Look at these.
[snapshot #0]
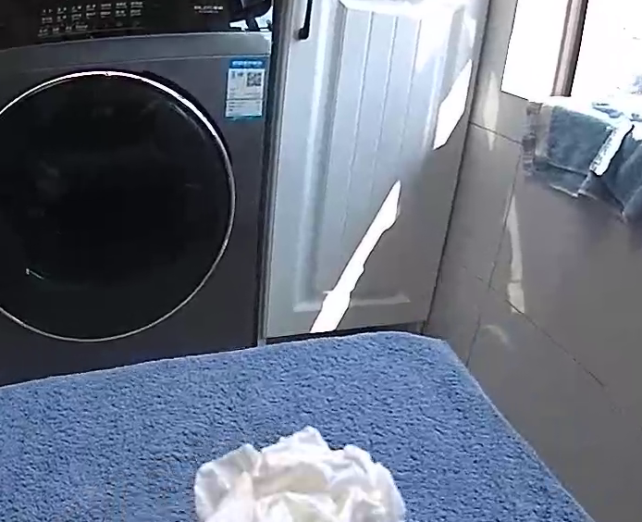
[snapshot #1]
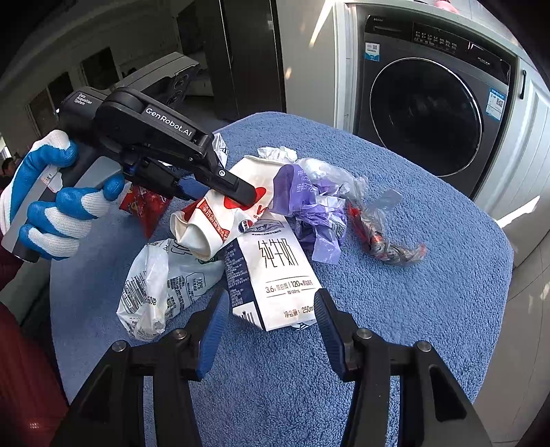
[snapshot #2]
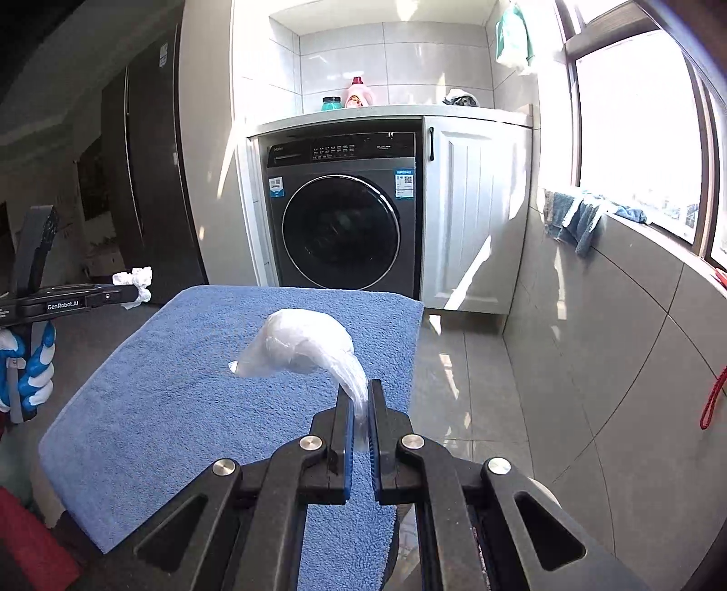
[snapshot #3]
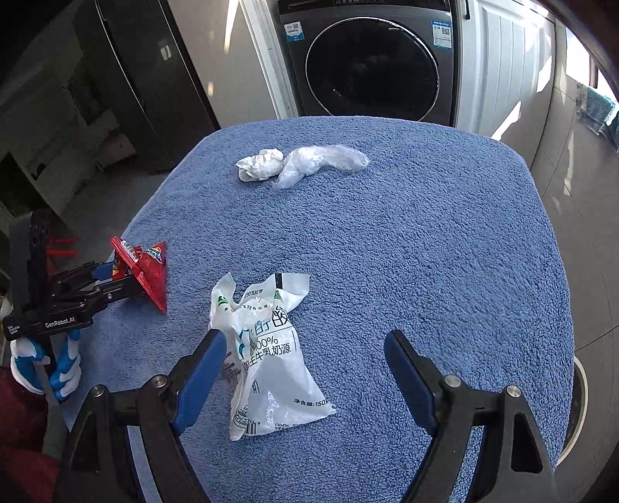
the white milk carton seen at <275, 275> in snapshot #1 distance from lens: 14.6 cm
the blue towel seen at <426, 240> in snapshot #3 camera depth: 18.7 cm
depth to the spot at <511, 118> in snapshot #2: 69.2 cm
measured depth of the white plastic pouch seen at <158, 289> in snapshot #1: 11.4 cm
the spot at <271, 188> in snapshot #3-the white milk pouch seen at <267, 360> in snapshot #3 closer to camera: the white milk pouch seen at <267, 360> in snapshot #3
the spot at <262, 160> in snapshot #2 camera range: 99.4 cm
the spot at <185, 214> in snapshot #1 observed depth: 15.3 cm
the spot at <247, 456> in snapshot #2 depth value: 26.9 cm
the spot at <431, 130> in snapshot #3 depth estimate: 28.0 cm
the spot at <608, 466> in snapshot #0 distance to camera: 82.0 cm
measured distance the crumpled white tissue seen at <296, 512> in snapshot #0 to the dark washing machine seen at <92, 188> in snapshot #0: 87.7 cm
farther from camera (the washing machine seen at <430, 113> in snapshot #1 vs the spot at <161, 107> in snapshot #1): the washing machine seen at <430, 113> in snapshot #1
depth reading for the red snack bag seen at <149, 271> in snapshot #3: 19.4 cm
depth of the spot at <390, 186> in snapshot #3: 23.0 cm
